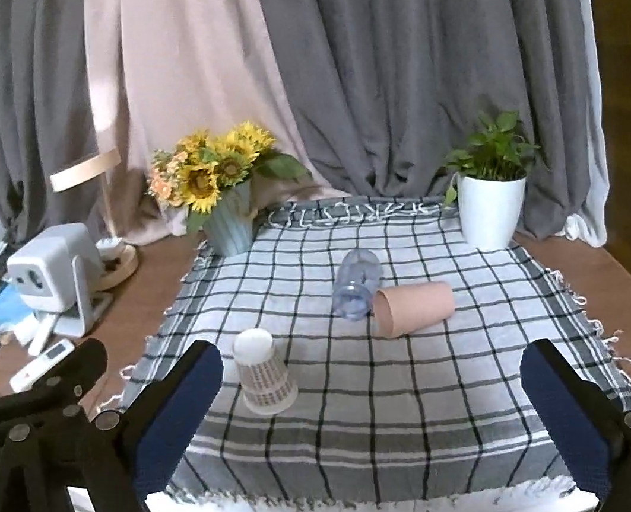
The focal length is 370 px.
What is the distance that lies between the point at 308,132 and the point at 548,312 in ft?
2.140

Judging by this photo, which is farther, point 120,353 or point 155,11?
point 155,11

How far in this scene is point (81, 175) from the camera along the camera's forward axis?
0.630 meters

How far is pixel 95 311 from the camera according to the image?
2.150 ft

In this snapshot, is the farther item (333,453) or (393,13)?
(393,13)

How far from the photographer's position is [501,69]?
1.925ft

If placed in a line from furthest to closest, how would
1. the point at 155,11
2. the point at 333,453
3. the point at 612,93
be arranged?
the point at 155,11 → the point at 612,93 → the point at 333,453

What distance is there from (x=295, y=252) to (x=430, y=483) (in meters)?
0.527

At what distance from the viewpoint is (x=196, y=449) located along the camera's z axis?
1.283 feet

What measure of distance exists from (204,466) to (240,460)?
0.066 meters

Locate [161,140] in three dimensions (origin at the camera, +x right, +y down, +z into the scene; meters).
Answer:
(-0.374, -0.266, 0.789)

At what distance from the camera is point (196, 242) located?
907mm

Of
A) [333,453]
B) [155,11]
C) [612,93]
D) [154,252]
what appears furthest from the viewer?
[154,252]

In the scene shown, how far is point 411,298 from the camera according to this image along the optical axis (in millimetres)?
492

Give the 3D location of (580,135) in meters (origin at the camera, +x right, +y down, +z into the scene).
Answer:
(0.511, -0.236, 0.550)

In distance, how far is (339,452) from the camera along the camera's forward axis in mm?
367

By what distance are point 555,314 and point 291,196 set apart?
0.651 metres

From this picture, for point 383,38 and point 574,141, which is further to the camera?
point 383,38

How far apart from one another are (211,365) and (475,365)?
0.420 meters

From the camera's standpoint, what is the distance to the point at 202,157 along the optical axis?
0.645 metres

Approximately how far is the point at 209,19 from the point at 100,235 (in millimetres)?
657

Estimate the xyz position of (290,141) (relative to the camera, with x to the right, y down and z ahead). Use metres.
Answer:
(-0.064, -0.270, 0.843)

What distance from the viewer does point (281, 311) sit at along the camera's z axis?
608 millimetres
